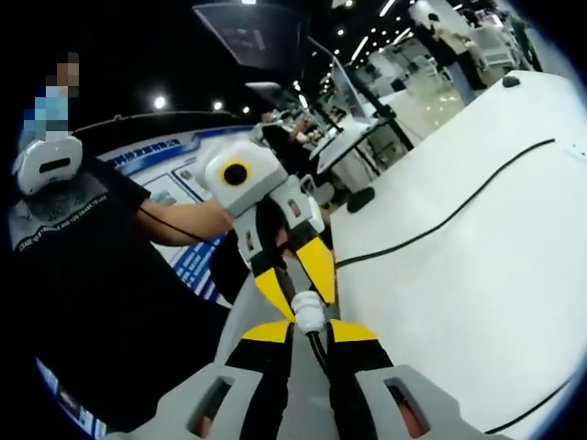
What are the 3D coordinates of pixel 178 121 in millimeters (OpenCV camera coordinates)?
(-1953, -1681, 2264)

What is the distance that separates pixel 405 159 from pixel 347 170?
4.002 feet

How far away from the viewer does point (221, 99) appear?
9.745 feet

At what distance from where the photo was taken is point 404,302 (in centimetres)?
24.1

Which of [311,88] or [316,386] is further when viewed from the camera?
[311,88]

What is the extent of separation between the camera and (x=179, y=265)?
1686 mm

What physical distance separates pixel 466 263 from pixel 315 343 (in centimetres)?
23.9

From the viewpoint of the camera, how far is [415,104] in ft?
4.978

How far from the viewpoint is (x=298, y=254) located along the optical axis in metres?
0.166

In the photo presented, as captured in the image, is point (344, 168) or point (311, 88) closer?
point (344, 168)

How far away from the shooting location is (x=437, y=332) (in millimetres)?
169

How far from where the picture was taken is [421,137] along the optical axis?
1597 mm

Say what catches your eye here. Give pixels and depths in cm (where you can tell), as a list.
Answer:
- gland (307, 312): 11.1 cm
- dark cable (319, 352)

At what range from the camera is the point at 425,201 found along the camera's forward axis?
345 mm

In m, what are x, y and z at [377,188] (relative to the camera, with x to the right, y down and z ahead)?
(0.227, -0.119, 0.545)

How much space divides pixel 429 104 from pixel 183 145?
442.8cm

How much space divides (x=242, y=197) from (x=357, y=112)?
619 mm

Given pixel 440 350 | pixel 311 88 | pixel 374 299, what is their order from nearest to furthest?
pixel 440 350 < pixel 374 299 < pixel 311 88
